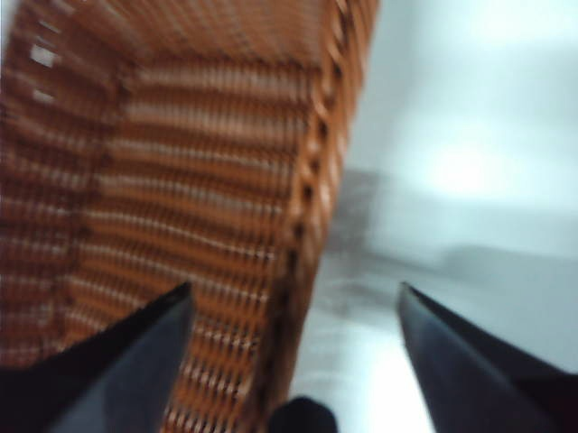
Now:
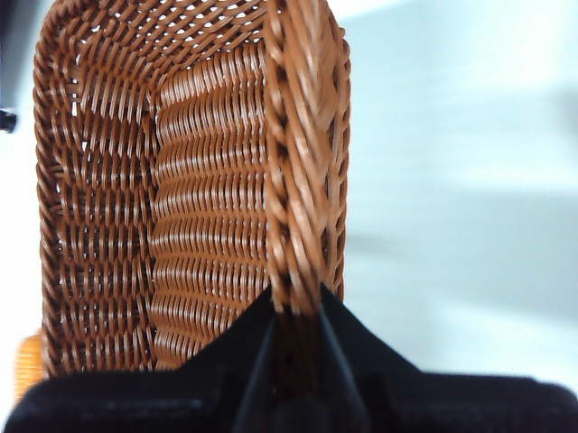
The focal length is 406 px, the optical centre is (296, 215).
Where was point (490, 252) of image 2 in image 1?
[444, 131]
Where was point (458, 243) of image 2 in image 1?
[404, 119]
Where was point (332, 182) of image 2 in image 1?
moved
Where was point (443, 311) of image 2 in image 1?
[375, 208]
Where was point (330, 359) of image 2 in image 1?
on the gripper
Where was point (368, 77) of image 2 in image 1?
out of view
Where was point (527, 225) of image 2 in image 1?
[497, 94]
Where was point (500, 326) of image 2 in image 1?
[444, 227]
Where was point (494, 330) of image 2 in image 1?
[435, 232]
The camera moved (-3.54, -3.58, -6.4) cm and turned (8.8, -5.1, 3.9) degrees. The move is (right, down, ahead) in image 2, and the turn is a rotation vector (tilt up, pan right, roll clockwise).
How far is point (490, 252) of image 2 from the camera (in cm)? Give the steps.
Match in image 1: (444, 131)
Lens distortion: small
Without the rotation = (444, 131) rotated by (-8.8, 5.1, -3.9) degrees = (479, 181)
Disparity in y = 181 − 252 = -71 px
Pixels from centre = 181 − 215 = -34 px
Depth = (focal length × move down − pixels from centre × move ahead) / disparity = (406 × (-3.58) − (-34) × (-6.4)) / (-71) = (-1453.48 − 217.6) / (-71) = -1671.08 / (-71) = 23.5 cm
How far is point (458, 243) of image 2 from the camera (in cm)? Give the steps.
Match in image 1: (404, 119)
Lens distortion: small
Without the rotation = (404, 119) rotated by (-8.8, 5.1, -3.9) degrees = (436, 173)
Disparity in y = 173 − 243 = -70 px
Pixels from centre = 173 − 215 = -42 px
Depth = (focal length × move down − pixels from centre × move ahead) / disparity = (406 × (-3.58) − (-42) × (-6.4)) / (-70) = (-1453.48 − 268.8) / (-70) = -1722.28 / (-70) = 24.6 cm
